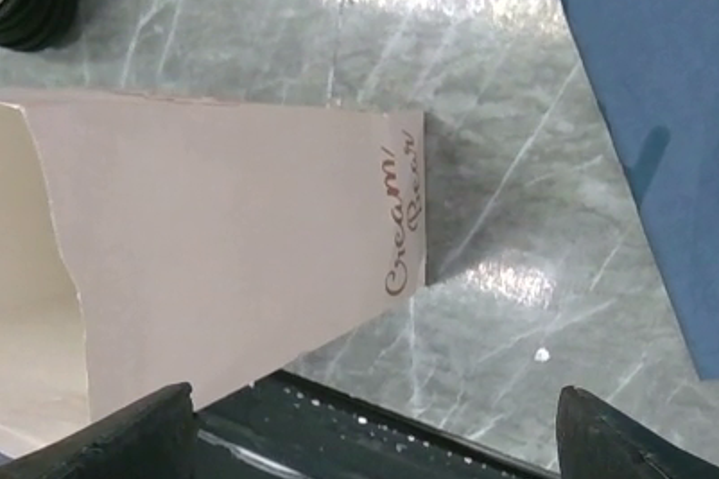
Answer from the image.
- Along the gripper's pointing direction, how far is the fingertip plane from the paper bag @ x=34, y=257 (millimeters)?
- ~195 millimeters.
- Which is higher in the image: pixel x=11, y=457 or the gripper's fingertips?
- The gripper's fingertips.
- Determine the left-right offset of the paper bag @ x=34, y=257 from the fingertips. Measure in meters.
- Left: 0.200 meters.
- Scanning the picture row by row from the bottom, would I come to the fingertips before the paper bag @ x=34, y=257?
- Yes.
